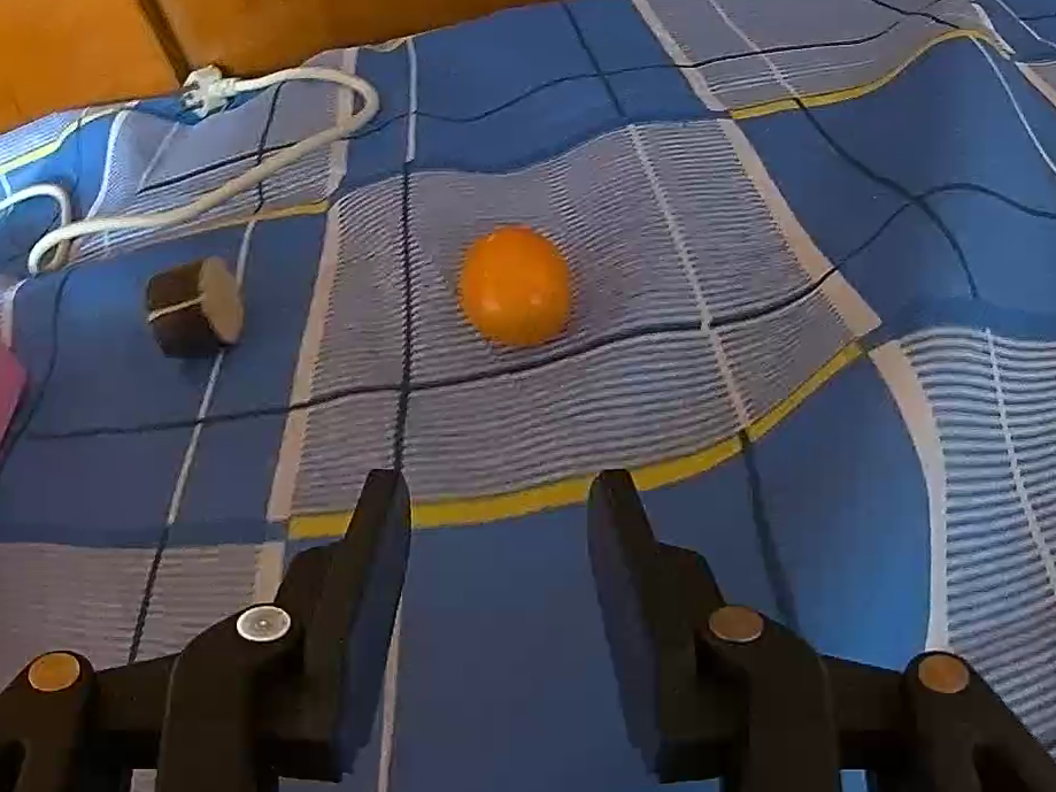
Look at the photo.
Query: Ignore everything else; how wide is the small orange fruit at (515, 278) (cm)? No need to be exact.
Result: 3 centimeters
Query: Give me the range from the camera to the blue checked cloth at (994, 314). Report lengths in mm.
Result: 162 millimeters
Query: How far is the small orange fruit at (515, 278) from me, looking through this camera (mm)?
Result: 205 millimeters
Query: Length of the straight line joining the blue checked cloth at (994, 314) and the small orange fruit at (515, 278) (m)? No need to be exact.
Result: 0.14 meters
